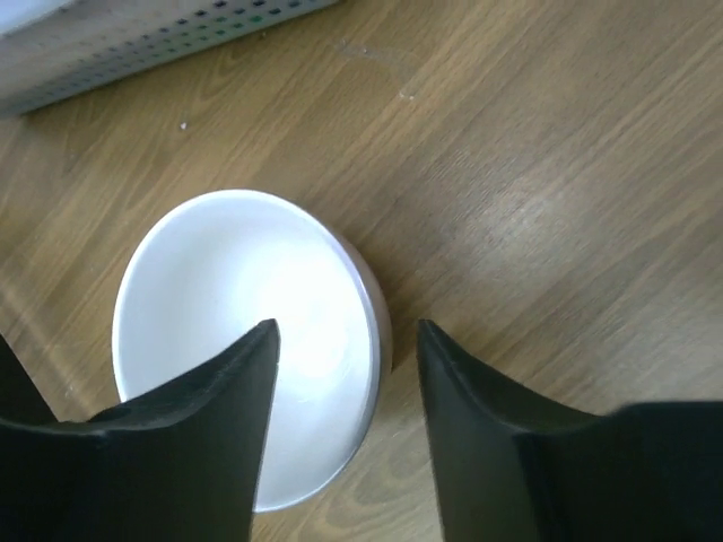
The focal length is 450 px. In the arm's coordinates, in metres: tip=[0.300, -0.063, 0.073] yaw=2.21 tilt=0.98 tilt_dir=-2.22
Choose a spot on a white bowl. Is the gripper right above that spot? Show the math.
White bowl: pixel (237, 259)
Spot straight below the gripper: (399, 322)
Offset right in the image ≈ -0.064 m
Offset up in the image ≈ 0.029 m
Image right, in the arm's axes = (cos(yaw), sin(yaw)) = (cos(2.21), sin(2.21)) = (-0.597, 0.803)
Image up, in the arm's axes = (-sin(yaw), cos(yaw)) = (-0.803, -0.597)
Move = offset right * image right + offset up * image up = -0.064 * (-0.597, 0.803) + 0.029 * (-0.803, -0.597) = (0.015, -0.069) m
Goal = tip + move = (0.300, -0.063) + (0.015, -0.069) = (0.315, -0.132) m
Distance to move = sqrt(0.015^2 + (-0.069)^2) = 0.071 m
Lined up (within 0.02 m)? 0.071 >= 0.02, so no
